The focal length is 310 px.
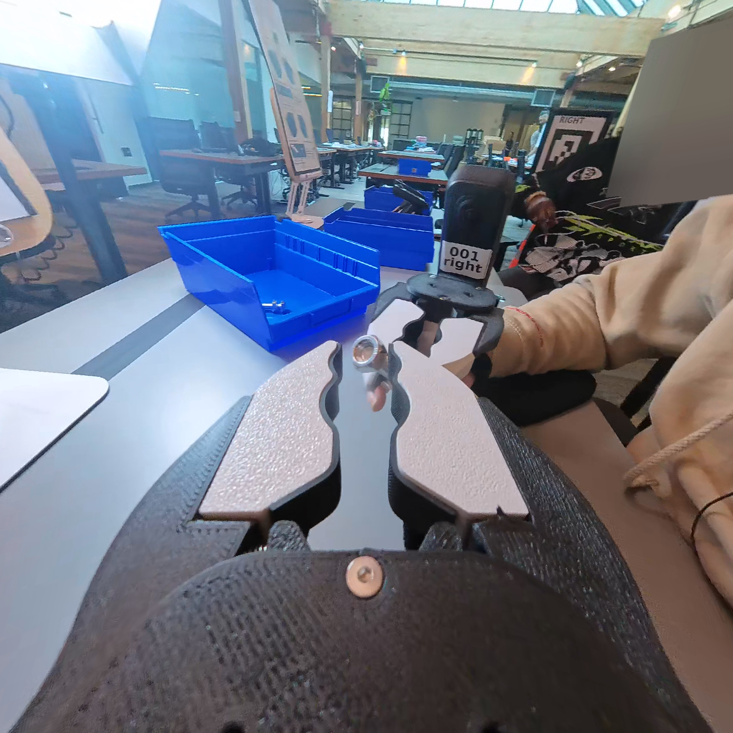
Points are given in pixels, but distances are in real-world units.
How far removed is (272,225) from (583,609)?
2.240 feet

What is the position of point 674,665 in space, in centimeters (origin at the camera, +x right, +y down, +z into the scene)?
(18.3, 17.8, 18.3)

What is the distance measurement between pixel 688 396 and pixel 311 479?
0.344m

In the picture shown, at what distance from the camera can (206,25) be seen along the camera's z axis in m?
4.581

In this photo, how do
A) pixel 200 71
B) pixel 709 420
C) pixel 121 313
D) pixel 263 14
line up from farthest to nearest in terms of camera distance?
1. pixel 200 71
2. pixel 263 14
3. pixel 121 313
4. pixel 709 420

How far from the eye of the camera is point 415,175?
258.1 cm

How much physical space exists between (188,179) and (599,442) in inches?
157.19

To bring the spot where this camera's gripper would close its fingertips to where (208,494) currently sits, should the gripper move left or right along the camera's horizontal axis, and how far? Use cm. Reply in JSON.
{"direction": "left", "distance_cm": 3.4}

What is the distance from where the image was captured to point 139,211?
387.2 cm

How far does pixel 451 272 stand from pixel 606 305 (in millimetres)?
219

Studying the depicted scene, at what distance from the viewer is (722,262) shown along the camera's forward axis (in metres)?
0.266

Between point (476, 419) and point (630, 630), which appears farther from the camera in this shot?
point (476, 419)

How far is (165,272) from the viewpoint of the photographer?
598 mm

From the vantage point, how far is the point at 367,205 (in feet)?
4.271

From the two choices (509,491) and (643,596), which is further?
(643,596)

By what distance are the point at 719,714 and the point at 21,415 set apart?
55.1cm

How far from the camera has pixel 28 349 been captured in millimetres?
375

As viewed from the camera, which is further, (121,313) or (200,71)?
(200,71)

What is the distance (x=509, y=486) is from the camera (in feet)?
0.225

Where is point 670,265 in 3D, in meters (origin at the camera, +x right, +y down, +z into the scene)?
(0.310, -0.103, 0.313)

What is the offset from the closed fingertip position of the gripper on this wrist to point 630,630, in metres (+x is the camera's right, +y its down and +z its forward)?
(0.041, 0.050, -0.097)

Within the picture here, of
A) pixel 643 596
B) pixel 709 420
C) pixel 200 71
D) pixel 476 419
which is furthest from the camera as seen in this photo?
pixel 200 71

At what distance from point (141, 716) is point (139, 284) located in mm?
660

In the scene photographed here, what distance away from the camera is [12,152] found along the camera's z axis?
10.32 inches

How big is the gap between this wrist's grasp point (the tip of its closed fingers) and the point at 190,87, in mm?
6815

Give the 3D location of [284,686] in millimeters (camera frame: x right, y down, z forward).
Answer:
(-10, 41, 39)

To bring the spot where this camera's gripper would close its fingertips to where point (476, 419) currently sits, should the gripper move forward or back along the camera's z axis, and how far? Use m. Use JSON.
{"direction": "back", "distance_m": 0.057}
